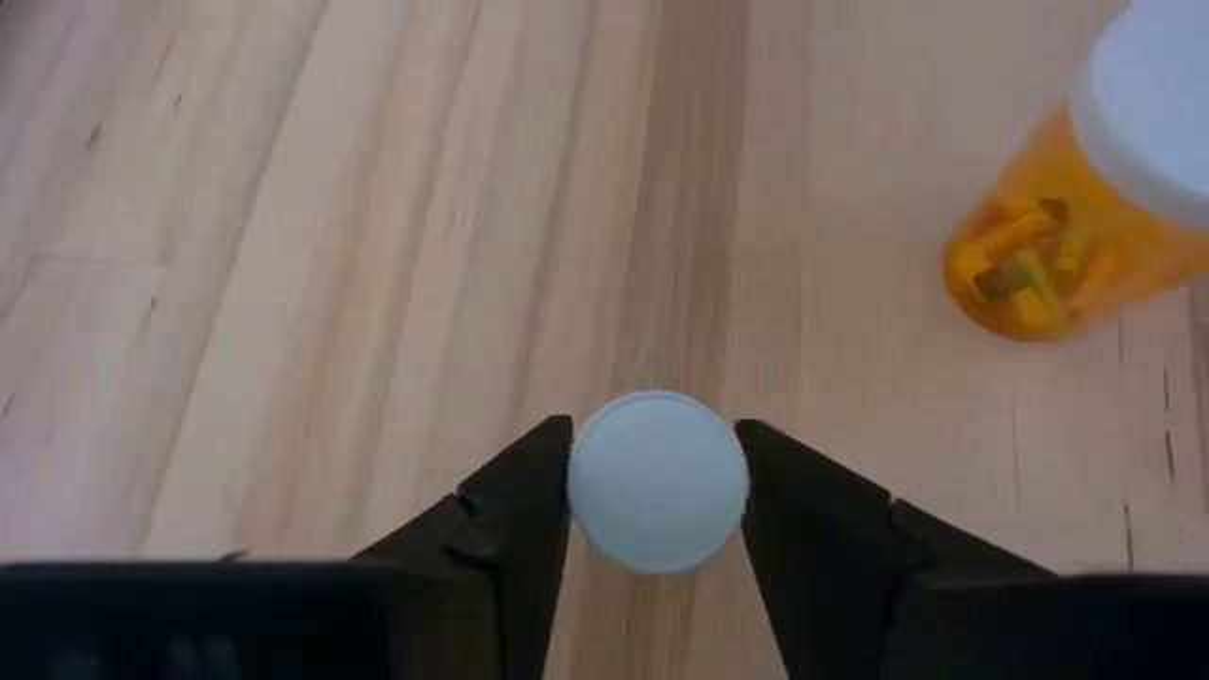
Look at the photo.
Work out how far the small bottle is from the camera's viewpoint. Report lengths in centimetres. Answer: 9.0
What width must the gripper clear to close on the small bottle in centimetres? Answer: 2.6
